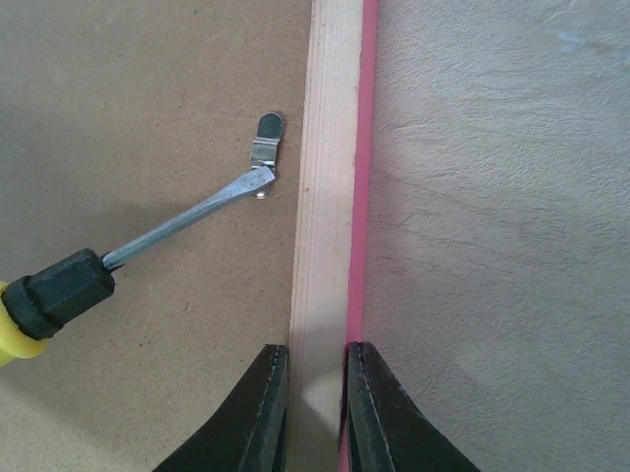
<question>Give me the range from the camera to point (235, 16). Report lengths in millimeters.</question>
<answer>Roughly 121 millimeters from the viewpoint.</answer>
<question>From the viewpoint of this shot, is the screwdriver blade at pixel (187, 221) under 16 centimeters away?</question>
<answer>Yep.</answer>
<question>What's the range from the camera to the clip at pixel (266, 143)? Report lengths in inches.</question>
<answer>The depth is 4.4 inches.</answer>
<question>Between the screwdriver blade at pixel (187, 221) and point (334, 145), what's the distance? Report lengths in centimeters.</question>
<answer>4.9 centimeters</answer>
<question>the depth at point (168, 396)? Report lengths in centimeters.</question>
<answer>About 11.2 centimeters.</answer>
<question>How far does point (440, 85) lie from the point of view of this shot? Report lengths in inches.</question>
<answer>Roughly 4.3 inches from the viewpoint.</answer>
